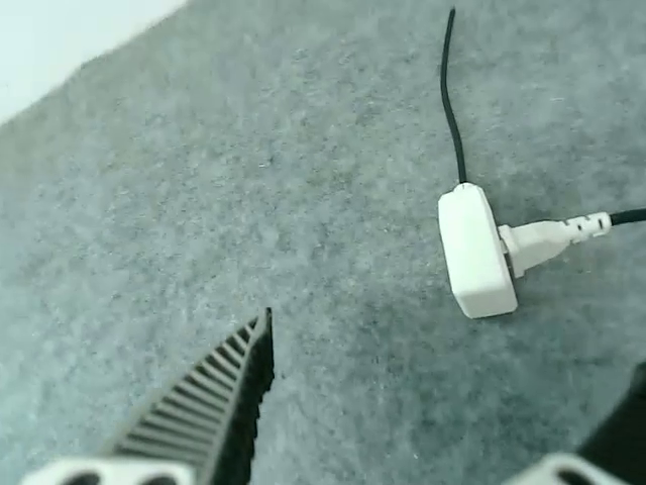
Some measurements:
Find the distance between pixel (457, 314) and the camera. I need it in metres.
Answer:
0.194m
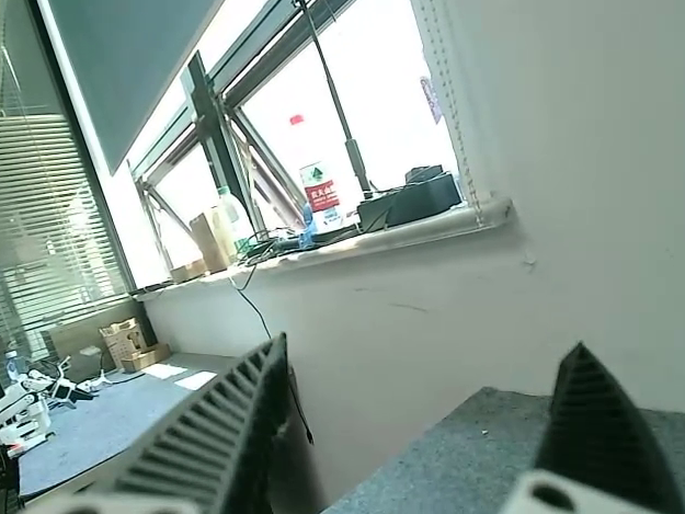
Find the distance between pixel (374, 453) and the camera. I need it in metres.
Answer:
1.037m
